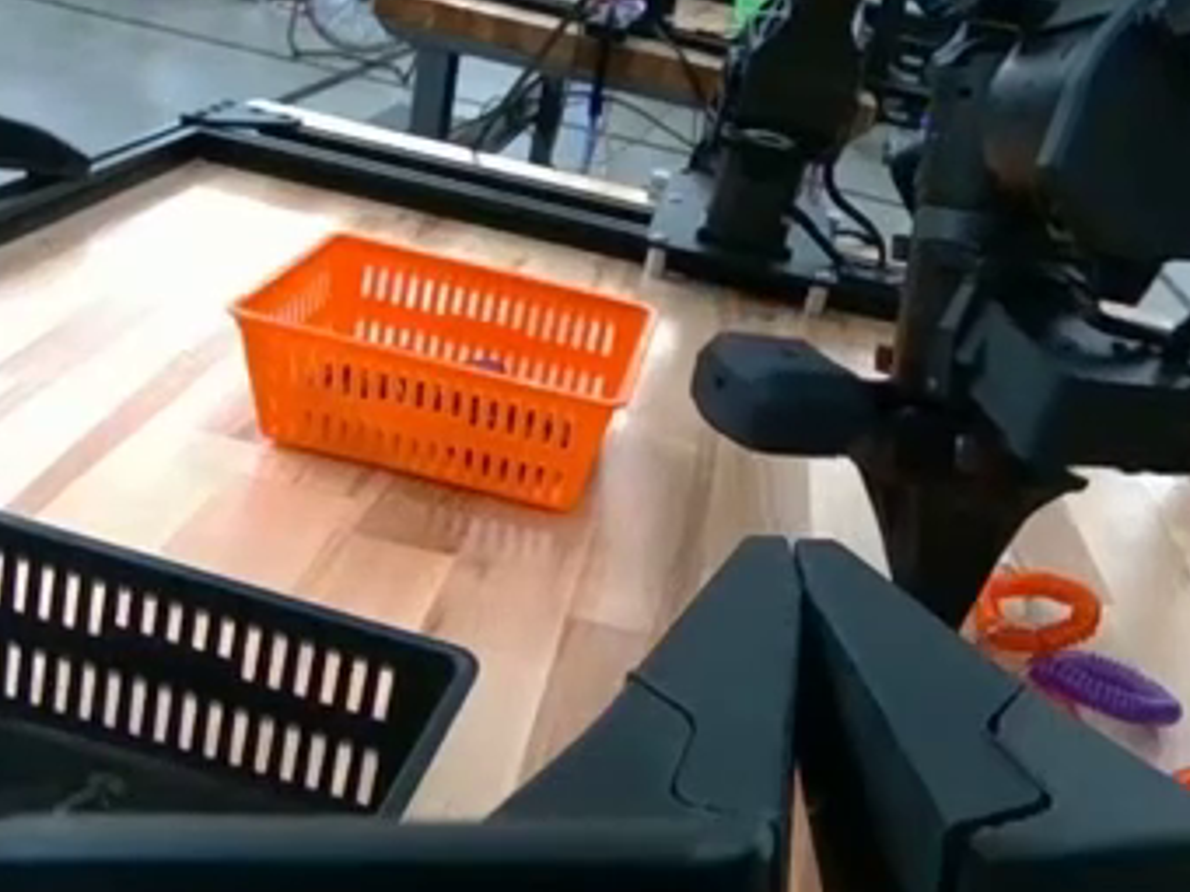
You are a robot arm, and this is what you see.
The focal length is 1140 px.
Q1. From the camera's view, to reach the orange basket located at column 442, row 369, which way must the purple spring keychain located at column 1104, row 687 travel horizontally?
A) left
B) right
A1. A

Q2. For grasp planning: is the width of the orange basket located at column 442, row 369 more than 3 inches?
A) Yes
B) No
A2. A

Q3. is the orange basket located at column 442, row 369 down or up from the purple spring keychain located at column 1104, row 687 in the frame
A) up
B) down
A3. A

